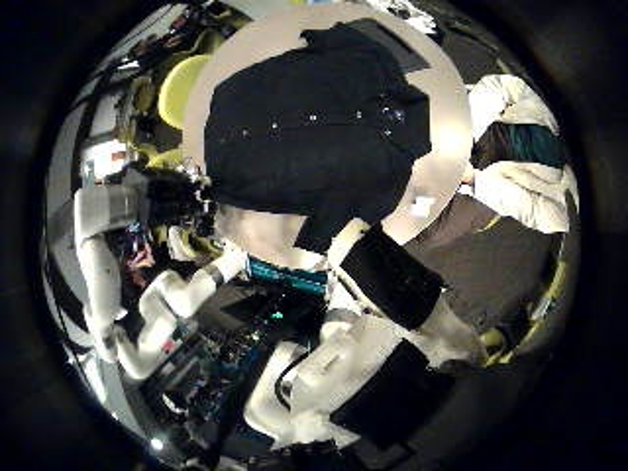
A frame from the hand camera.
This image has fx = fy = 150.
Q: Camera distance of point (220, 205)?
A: 17.5 in
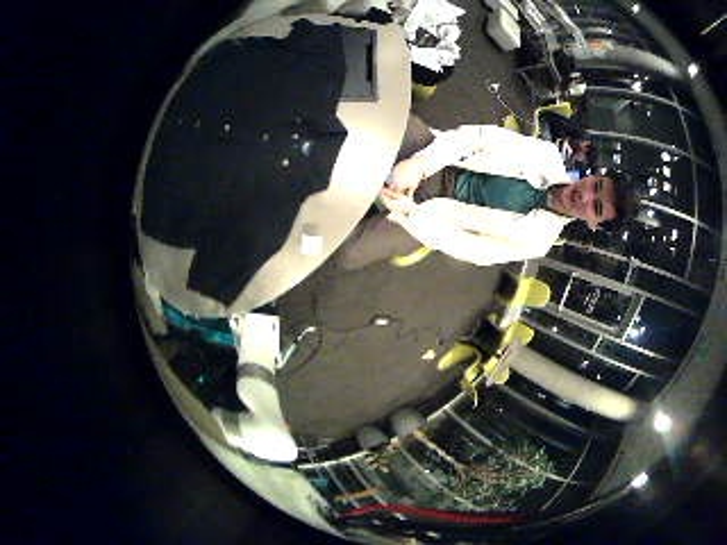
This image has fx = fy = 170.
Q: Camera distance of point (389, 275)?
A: 51.6 in
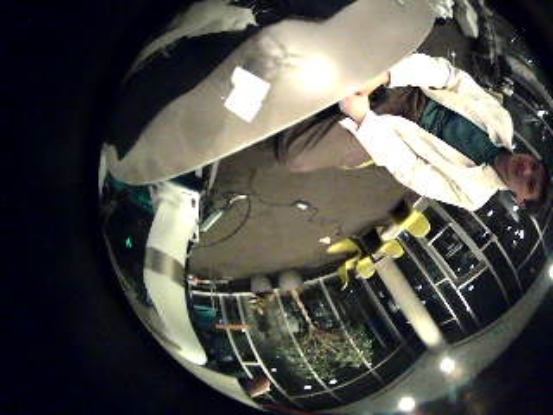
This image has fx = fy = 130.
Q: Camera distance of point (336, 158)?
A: 16.5 in
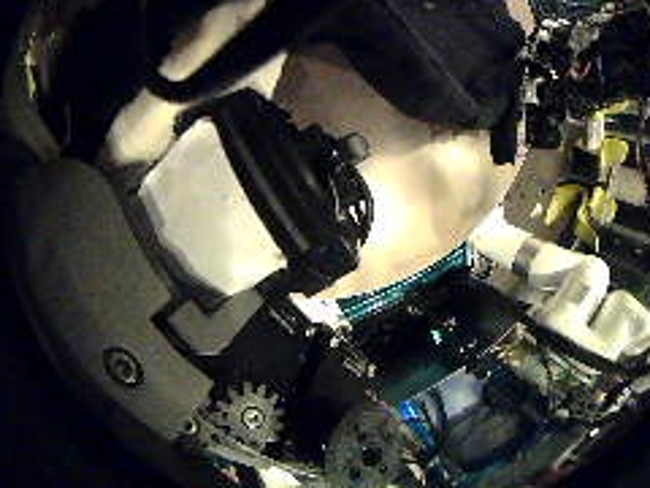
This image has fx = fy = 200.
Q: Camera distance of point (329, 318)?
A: 16.7 in
